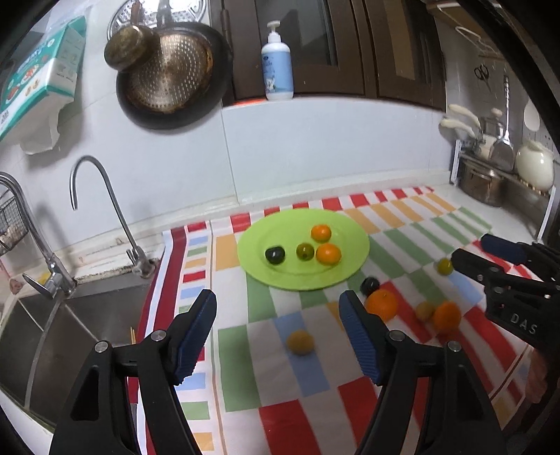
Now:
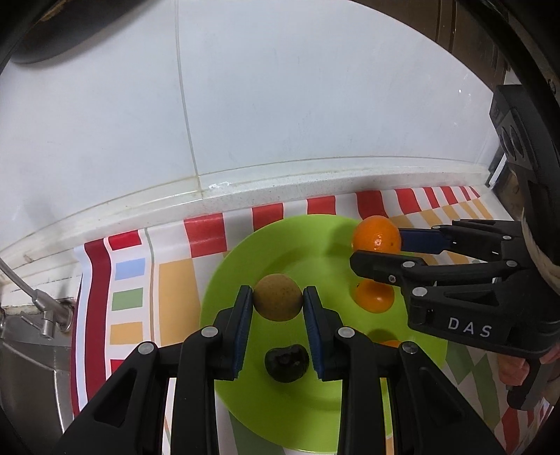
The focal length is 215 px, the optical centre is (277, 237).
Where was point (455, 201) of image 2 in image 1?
[406, 196]
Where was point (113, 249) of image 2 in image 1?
[189, 231]
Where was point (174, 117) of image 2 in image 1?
[225, 166]
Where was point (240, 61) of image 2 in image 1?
[251, 140]
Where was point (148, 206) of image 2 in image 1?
[211, 209]
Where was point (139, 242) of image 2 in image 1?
[205, 227]
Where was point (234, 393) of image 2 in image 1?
[250, 267]
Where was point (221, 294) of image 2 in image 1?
[248, 237]
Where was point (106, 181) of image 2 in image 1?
[190, 195]
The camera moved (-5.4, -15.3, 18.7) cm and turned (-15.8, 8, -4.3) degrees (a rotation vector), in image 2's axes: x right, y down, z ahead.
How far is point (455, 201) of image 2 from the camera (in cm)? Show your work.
Match in image 1: (406, 196)
Lens distortion: too large to triangulate
Estimated depth ≈ 29.9 cm
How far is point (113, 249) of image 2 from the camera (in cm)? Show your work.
Match in image 1: (189, 231)
Lens distortion: too large to triangulate
Estimated depth ≈ 19.0 cm
